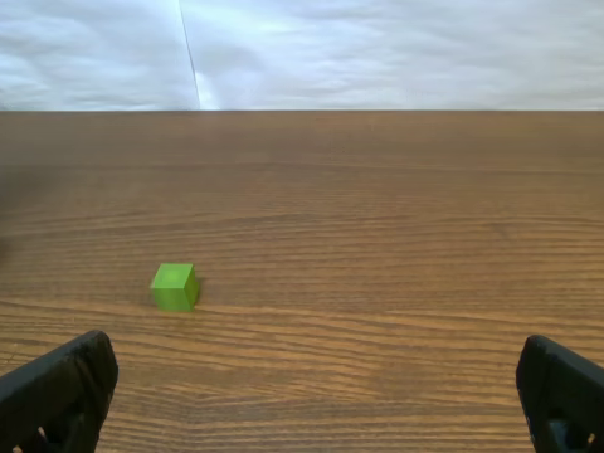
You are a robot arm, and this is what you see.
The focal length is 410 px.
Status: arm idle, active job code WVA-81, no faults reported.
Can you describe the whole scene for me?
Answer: A small green cube sits on a brown wooden surface, left of centre. Behind the surface is a pale, slightly wrinkled backdrop, and two dark gripper fingers show at the lower left and lower right edges.
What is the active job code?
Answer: The active job code is WVA-81.
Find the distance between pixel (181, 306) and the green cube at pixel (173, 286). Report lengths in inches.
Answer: 0.8 inches
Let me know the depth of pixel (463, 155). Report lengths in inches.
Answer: 19.9 inches
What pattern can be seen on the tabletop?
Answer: Horizontal wood grain
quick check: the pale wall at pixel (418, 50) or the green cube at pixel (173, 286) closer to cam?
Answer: the green cube
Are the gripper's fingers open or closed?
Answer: The gripper's fingers are wide open.
